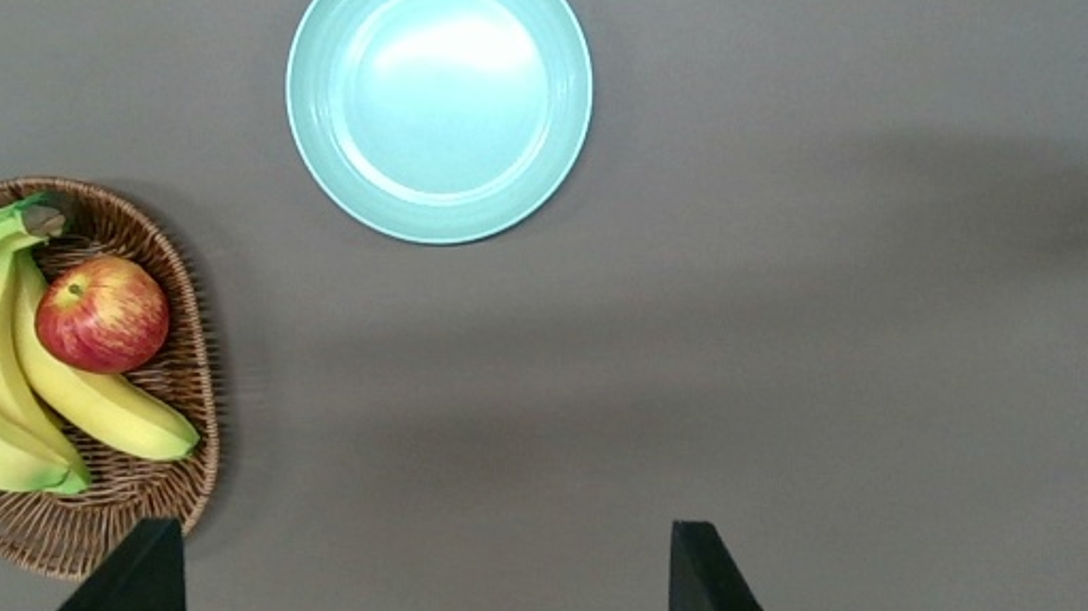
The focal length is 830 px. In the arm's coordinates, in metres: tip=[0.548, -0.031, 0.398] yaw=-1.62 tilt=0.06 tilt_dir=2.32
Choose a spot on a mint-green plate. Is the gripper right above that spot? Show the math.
Mint-green plate: at (439, 73)
Going straight down, the gripper lands at: (492, 239)
Gap right in the image: about -0.033 m
Gap up in the image: about 0.112 m
Image right, in the arm's axes = (cos(yaw), sin(yaw)) = (cos(-1.62), sin(-1.62)) = (-0.049, -0.999)
Image up, in the arm's axes = (-sin(yaw), cos(yaw)) = (0.999, -0.049)
Move = gap right * image right + gap up * image up = -0.033 * (-0.049, -0.999) + 0.112 * (0.999, -0.049) = (0.114, 0.027) m
New position = tip + move = (0.548, -0.031) + (0.114, 0.027) = (0.662, -0.004) m
Length of the move = sqrt(0.114^2 + 0.027^2) = 0.117 m
Lined up (within 0.02 m)? 0.117 >= 0.02, so no
